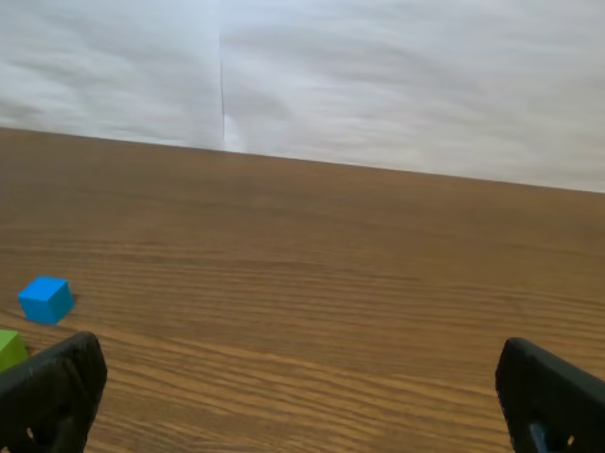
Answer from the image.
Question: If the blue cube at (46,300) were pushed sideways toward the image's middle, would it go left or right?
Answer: Right

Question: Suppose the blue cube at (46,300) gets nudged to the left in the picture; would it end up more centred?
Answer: No

